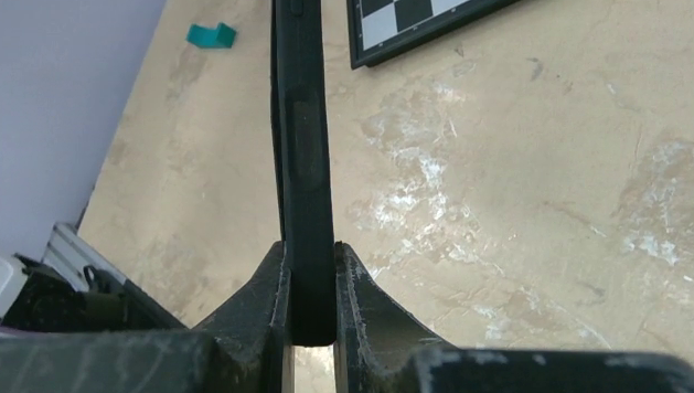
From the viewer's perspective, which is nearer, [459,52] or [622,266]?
[622,266]

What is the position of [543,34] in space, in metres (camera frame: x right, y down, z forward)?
(0.149, -0.123, 0.371)

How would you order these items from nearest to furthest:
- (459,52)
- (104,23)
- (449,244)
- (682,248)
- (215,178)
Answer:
(682,248) → (449,244) → (459,52) → (215,178) → (104,23)

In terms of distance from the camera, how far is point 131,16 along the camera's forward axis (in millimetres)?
781

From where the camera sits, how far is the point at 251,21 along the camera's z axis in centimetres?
60.4

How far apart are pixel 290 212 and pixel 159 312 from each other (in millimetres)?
504

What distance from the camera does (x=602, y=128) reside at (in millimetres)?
331

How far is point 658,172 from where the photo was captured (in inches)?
12.03

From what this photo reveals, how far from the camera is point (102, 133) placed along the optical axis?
795 mm

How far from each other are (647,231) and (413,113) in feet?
0.652

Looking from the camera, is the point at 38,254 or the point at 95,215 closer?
the point at 95,215

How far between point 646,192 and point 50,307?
552 millimetres

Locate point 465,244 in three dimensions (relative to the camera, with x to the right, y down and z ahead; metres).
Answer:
(0.088, 0.036, 0.366)

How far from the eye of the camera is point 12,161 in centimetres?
71.2

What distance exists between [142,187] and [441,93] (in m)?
0.451

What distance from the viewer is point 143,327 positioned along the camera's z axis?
0.556 metres

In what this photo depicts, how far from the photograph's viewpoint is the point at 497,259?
350mm

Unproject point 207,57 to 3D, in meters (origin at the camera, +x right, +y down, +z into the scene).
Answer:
(-0.191, -0.190, 0.643)

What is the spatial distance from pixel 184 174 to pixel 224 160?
0.077 m

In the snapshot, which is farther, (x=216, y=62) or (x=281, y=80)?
(x=216, y=62)

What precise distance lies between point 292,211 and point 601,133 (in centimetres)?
28.1

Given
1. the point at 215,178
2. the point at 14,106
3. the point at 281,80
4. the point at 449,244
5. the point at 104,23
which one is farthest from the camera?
the point at 104,23

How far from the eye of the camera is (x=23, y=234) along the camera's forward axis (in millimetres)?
752
